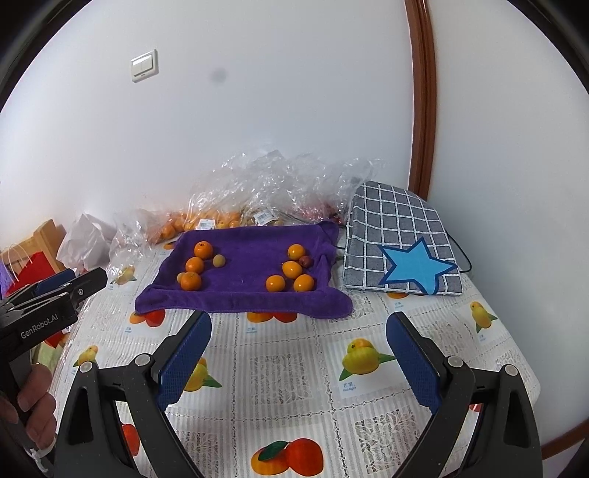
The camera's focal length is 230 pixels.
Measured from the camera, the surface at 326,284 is 362 millimeters away.
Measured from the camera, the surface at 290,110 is 529 millimeters away.
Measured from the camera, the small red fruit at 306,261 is 433 millimeters away.
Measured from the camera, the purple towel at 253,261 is 465 millimeters away.
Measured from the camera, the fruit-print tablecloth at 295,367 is 280 millimeters away.
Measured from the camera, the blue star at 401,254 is 428 millimeters away.
